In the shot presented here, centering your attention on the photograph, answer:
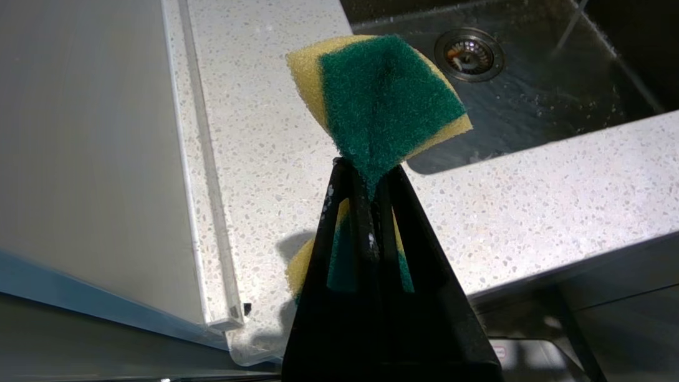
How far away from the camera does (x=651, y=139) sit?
0.353 metres

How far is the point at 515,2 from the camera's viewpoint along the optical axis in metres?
0.688

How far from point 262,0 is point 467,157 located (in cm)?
33.6

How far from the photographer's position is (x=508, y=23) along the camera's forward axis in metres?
0.670

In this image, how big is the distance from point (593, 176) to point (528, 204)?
2.56 inches

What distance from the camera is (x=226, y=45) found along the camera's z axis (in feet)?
1.279

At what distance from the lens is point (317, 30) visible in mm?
396

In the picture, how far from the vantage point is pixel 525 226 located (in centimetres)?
31.5

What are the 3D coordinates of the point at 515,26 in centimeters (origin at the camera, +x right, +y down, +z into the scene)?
(29.1, -27.2, 67.0)

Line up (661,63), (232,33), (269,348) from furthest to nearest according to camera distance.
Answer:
(661,63) → (232,33) → (269,348)

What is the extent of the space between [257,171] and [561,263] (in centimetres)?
24.6

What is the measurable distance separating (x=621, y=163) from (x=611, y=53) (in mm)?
415

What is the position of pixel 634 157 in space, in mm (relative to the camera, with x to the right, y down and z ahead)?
(248, -28, 344)

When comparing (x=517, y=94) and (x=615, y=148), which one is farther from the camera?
(x=517, y=94)

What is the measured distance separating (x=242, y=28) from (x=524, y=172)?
0.968ft

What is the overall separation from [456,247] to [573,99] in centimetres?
44.6

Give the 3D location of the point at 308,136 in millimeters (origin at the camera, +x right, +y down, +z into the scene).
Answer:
(-27, -47, 350)

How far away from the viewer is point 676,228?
1.051 ft

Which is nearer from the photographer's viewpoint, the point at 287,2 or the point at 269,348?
the point at 269,348

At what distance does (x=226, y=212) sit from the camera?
1.043ft

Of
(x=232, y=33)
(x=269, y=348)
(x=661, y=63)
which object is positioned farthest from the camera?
(x=661, y=63)

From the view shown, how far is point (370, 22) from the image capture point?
655mm
